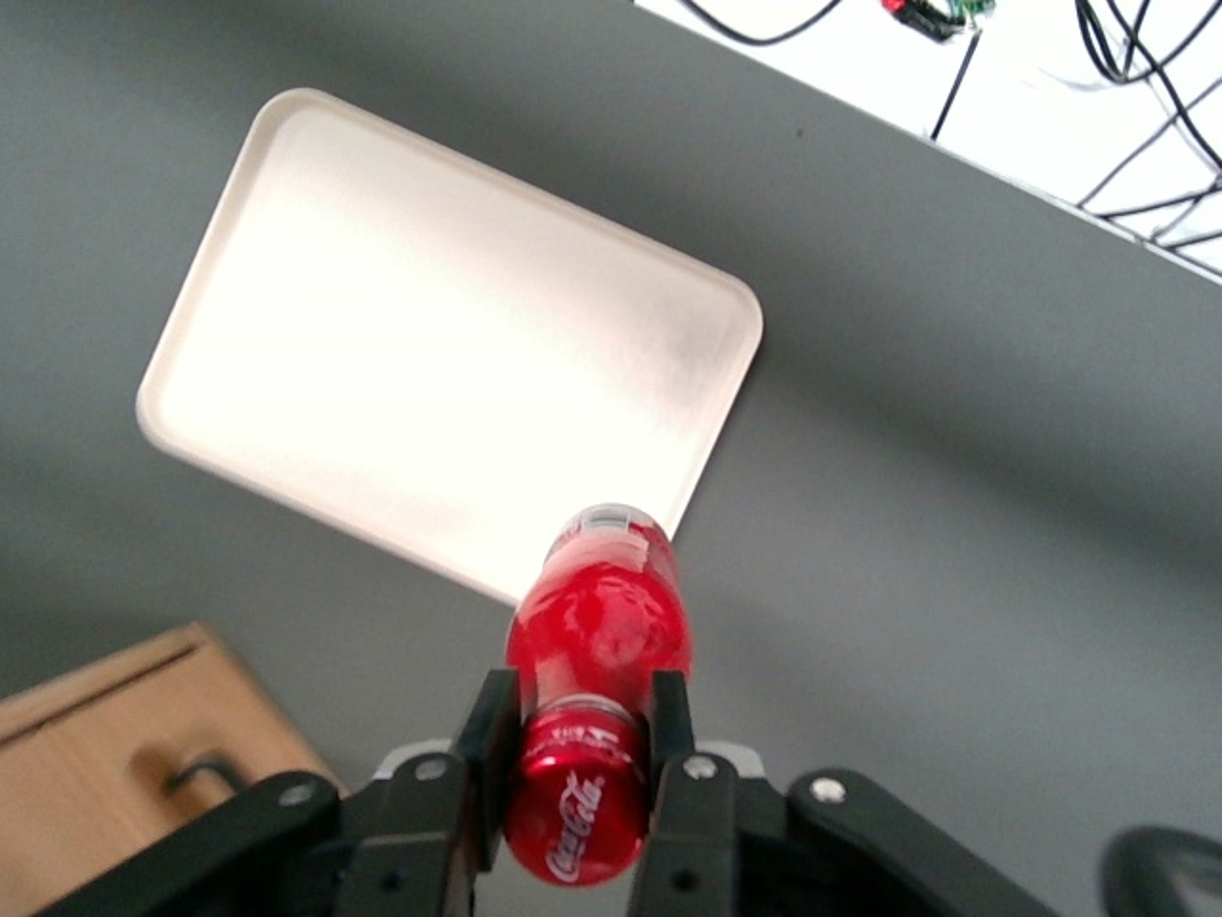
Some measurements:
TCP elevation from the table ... 36 centimeters
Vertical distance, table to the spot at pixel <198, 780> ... 9 centimeters
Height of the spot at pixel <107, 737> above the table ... 11 centimeters
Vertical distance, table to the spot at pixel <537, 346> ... 0 centimeters
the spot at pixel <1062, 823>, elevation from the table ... 0 centimeters
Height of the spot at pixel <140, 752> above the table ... 10 centimeters
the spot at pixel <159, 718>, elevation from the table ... 8 centimeters
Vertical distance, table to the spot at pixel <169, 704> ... 7 centimeters
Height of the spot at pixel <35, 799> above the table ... 16 centimeters
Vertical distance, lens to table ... 51 centimeters
